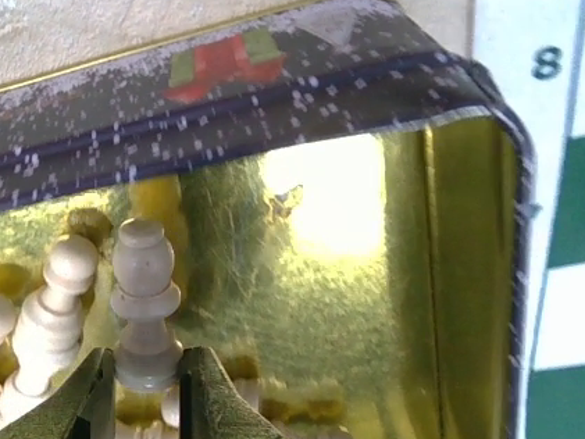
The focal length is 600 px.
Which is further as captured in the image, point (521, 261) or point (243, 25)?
point (243, 25)

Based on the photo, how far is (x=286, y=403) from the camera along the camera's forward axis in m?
0.177

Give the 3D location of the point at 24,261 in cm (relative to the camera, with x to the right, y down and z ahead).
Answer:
(-6.6, 1.0, 13.9)

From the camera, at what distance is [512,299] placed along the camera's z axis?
96 millimetres

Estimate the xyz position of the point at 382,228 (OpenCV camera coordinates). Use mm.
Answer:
(20, 2, 147)

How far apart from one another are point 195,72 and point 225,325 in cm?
7.9

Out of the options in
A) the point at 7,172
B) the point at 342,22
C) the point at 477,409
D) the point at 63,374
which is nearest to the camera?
the point at 7,172

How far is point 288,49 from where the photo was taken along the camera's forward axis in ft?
0.323

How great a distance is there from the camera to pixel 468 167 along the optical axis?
0.106m

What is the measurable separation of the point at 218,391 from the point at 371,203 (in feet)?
0.188

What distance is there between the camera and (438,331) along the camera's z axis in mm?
164

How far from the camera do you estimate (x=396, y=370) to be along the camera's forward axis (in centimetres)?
17.3

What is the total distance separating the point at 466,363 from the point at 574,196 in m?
0.047

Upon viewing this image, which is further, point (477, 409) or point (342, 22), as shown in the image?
point (477, 409)

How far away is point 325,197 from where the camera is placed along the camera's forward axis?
0.140 m

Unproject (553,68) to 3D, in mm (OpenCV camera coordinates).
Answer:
(52, -30, 133)

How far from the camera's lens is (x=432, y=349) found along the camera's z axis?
0.553ft

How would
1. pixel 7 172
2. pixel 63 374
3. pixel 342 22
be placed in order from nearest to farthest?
pixel 7 172 < pixel 342 22 < pixel 63 374

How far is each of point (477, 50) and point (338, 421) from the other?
111mm

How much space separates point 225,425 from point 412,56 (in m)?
0.060

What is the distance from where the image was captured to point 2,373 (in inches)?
5.88

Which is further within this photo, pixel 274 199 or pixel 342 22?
pixel 274 199
